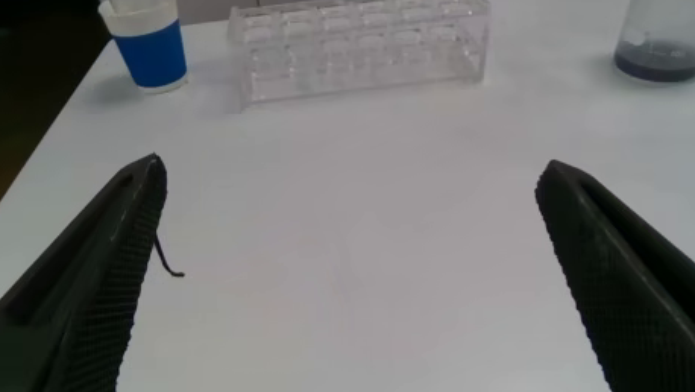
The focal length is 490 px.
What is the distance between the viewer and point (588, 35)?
545 mm

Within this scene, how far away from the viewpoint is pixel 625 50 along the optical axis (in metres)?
0.466

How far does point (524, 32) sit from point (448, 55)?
0.138m

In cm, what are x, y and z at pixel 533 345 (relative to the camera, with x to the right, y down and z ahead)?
(9.9, 8.0, 27.3)

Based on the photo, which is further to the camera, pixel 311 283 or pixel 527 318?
pixel 311 283

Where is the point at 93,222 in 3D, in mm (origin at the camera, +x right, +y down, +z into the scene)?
(-48, 5, 89)

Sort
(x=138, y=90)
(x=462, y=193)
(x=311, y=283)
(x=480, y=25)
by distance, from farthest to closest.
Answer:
(x=138, y=90)
(x=480, y=25)
(x=462, y=193)
(x=311, y=283)

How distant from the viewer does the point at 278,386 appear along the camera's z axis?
26.1 cm

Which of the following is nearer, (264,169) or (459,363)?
(459,363)

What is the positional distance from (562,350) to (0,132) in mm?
2357

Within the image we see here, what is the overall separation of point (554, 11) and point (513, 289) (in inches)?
16.83

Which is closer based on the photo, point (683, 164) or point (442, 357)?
point (442, 357)

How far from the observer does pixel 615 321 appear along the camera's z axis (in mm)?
92

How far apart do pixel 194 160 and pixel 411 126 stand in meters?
0.191

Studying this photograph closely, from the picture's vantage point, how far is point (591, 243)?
0.328 feet

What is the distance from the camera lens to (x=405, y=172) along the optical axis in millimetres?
387

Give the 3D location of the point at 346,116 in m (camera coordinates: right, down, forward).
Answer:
(-0.002, -0.073, 0.453)

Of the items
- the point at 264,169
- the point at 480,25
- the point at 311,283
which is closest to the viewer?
the point at 311,283

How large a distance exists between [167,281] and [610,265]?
0.928 ft

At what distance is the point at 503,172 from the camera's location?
38.1 cm

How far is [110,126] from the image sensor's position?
467 mm

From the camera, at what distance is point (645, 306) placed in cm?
8.4

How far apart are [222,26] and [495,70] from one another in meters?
0.356
